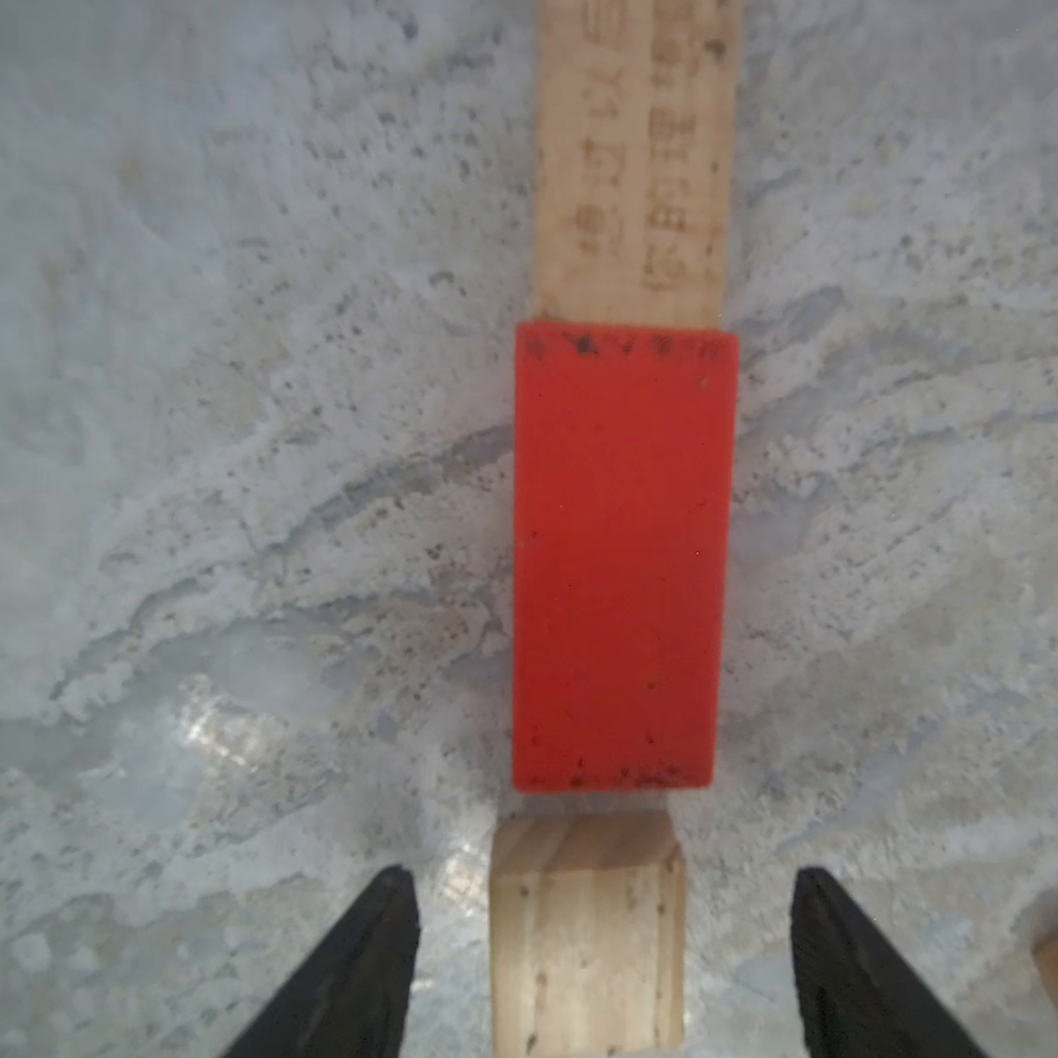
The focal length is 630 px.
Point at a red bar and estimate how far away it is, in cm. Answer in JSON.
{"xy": [618, 555], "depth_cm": 8.4}
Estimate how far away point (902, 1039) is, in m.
0.063
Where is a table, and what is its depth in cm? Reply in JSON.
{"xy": [110, 400], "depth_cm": 8.8}
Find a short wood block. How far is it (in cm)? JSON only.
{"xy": [590, 945], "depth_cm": 9.3}
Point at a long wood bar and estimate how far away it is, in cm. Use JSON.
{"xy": [637, 136], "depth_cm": 7.6}
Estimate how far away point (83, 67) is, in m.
0.082
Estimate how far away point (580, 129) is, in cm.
7.5
